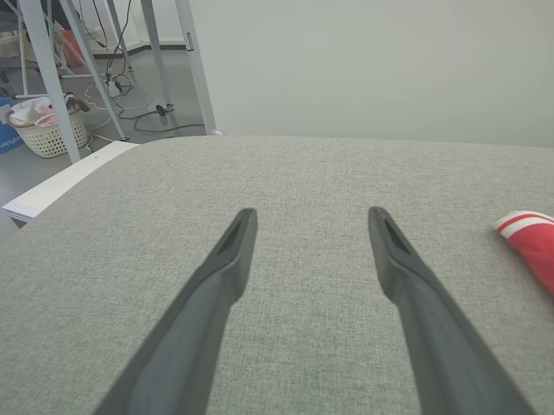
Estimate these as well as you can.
larger camera distance the spot at (160, 94) or the spot at (62, 63):
the spot at (62, 63)
larger camera distance the spot at (45, 40) or the spot at (418, 358):
the spot at (45, 40)
larger camera distance the spot at (550, 286) or the spot at (12, 214):
the spot at (12, 214)
depth reading for the spot at (509, 278):
177 millimetres
the spot at (62, 63) to the spot at (509, 278) straight line:
3042 millimetres
